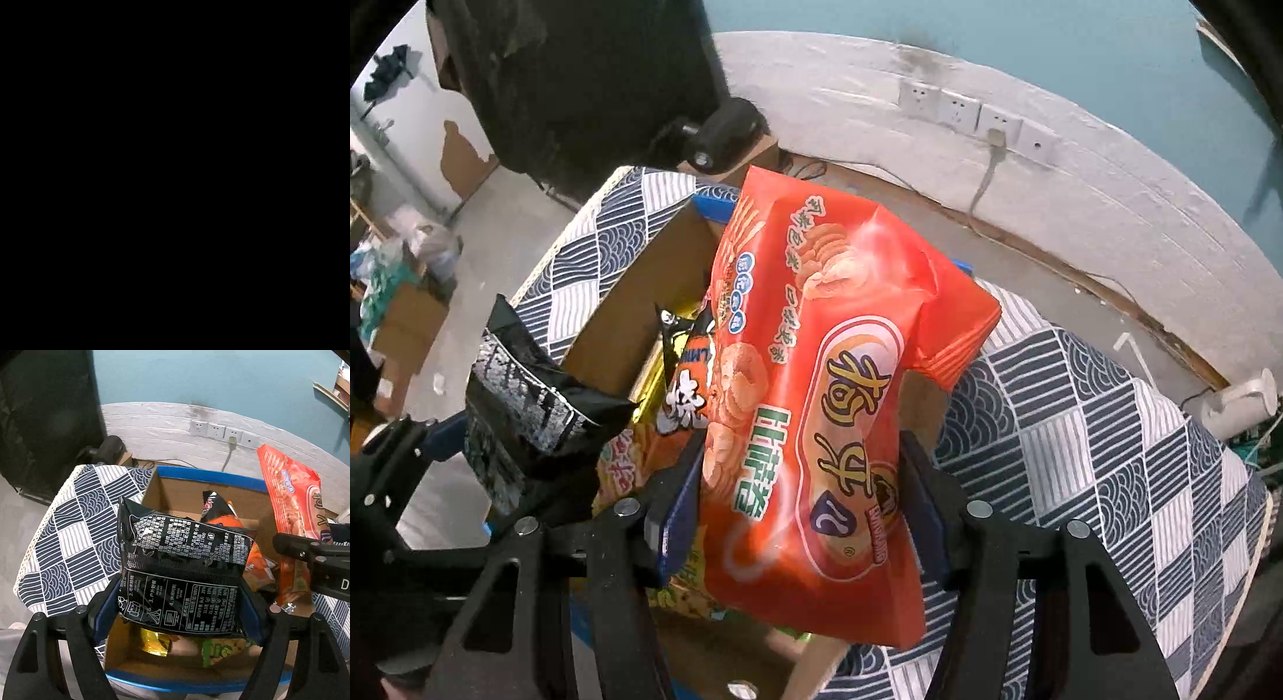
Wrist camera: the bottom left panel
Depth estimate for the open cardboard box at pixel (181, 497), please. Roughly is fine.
about 0.32 meters
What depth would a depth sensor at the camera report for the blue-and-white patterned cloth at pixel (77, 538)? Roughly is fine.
about 0.31 meters
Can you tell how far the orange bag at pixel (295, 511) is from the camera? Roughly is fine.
about 0.11 meters
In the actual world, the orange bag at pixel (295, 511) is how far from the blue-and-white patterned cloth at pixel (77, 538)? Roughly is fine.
about 0.37 meters
